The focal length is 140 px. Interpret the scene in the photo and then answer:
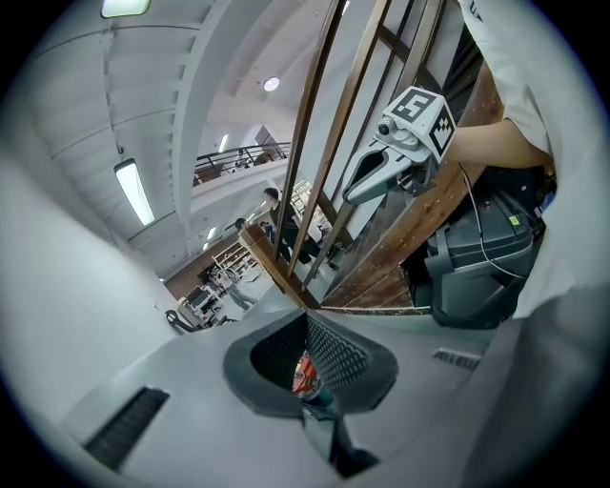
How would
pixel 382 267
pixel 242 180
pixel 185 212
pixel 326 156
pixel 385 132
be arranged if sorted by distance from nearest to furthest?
pixel 385 132 → pixel 326 156 → pixel 382 267 → pixel 185 212 → pixel 242 180

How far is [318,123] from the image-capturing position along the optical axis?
1610 mm

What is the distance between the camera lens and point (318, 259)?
1.02 metres

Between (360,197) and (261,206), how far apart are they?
5.71m

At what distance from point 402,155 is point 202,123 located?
1645mm

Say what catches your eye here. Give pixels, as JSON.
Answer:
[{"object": "dark grey box", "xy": [480, 276]}]

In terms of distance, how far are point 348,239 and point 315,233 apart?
1484 mm

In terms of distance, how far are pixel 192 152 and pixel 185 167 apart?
0.24m

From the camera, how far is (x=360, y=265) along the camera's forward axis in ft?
3.19

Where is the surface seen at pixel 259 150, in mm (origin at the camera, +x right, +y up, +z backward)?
(-1572, 3172, -4366)

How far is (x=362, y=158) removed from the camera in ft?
0.69

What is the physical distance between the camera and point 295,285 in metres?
1.44

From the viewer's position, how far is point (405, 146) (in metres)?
0.15

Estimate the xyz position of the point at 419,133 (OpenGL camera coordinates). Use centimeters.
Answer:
(14.2, 13.4, -12.5)

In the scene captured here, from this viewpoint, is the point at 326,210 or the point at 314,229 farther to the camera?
the point at 314,229

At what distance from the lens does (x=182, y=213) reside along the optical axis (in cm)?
215.5

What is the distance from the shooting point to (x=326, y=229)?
4.01 m

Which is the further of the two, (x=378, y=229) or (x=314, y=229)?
(x=314, y=229)
